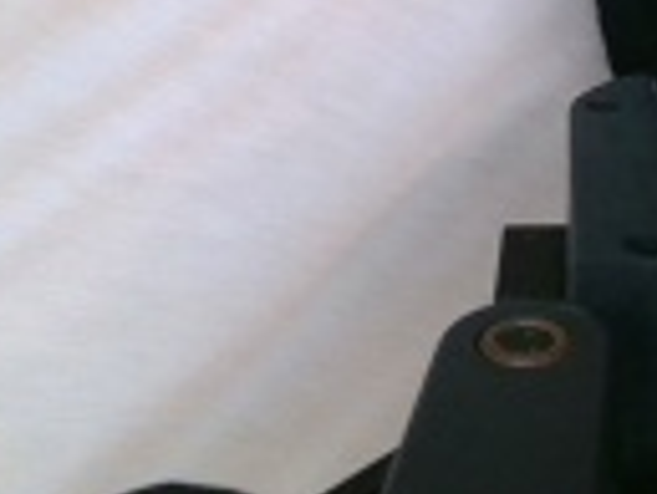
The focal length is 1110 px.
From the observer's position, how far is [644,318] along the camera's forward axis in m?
0.077

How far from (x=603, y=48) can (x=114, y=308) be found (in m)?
0.061

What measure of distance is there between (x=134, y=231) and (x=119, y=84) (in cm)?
1.7

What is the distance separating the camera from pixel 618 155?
0.289 feet

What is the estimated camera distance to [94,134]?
13.4 centimetres

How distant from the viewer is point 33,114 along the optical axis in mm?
136

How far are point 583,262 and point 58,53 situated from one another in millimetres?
79

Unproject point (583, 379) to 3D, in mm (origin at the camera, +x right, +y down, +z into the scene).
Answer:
(16, 8, 68)

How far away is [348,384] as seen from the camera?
0.125 meters

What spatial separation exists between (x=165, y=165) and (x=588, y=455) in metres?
0.080

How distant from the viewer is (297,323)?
4.98 inches

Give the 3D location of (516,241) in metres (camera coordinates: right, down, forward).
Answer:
(0.016, 0.000, 0.092)

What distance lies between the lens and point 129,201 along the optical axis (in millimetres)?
132

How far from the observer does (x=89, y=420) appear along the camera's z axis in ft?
0.429

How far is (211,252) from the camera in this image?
13.0cm

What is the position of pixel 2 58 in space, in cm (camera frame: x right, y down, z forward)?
(-3.6, -2.2, 13.8)
